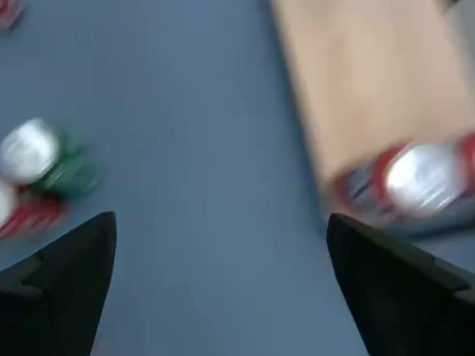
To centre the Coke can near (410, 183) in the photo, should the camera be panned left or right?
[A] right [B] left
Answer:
A
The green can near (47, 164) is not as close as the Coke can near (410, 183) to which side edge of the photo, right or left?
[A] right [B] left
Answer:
A
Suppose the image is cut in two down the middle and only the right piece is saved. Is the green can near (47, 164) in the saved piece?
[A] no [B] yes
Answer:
A
